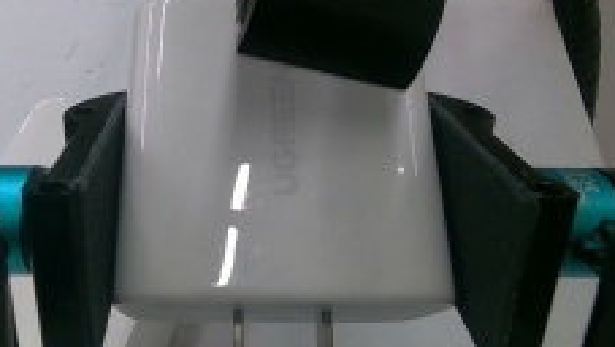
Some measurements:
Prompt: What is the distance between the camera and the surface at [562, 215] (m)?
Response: It's roughly 0.08 m from the lens.

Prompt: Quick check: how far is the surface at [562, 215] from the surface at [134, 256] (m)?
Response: Around 0.06 m, point to point.

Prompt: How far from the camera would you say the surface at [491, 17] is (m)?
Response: Roughly 0.28 m from the viewpoint.

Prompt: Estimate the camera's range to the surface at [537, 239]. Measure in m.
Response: Somewhere near 0.08 m.

